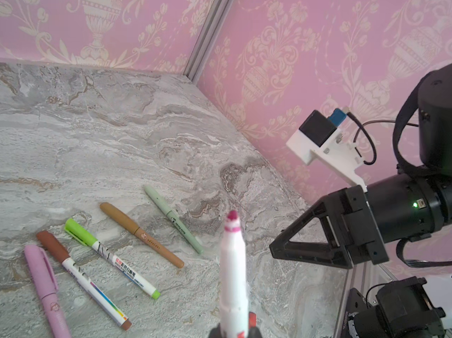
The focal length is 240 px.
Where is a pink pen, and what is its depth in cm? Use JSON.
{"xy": [38, 262], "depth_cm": 24.7}
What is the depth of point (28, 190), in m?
0.294
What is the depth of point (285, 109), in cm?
69.6
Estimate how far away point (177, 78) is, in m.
0.703
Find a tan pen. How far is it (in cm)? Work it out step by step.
Location: (113, 213)
Edges: (101, 203), (183, 265)
Apparent span = √((183 - 101)² + (265 - 203)²) = 103 px
Real span ≈ 13.9 cm
Distance = focal length × real span / apparent span = 240 × 13.9 / 103 = 32.4 cm
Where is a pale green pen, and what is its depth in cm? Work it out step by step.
Location: (155, 196)
Edges: (146, 185), (202, 252)
Apparent span = √((202 - 146)² + (252 - 185)²) = 87 px
Real span ≈ 13.7 cm
Distance = focal length × real span / apparent span = 240 × 13.7 / 87 = 37.8 cm
